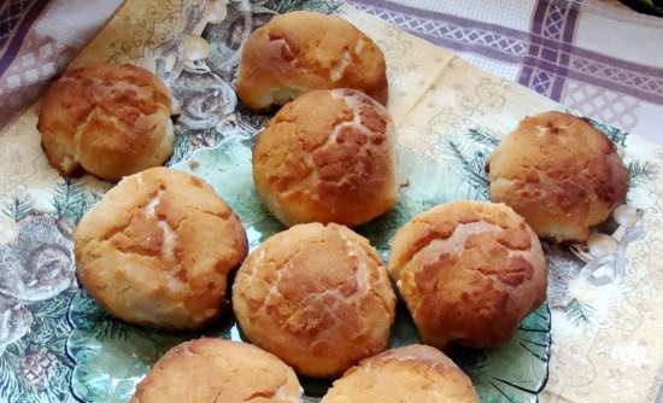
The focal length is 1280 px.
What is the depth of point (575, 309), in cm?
63.1
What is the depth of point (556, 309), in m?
0.630
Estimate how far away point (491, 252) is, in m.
0.585
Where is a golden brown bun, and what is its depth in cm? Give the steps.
Location: (159, 250)
Opposite edges: (75, 251), (246, 246)
Size in pixels = √((246 − 75)² + (251 − 246)²) = 171 px
Actual size ≈ 7.8 cm
Distance = focal length × actual size / size in pixels = 1280 × 7.8 / 171 = 58.4 cm
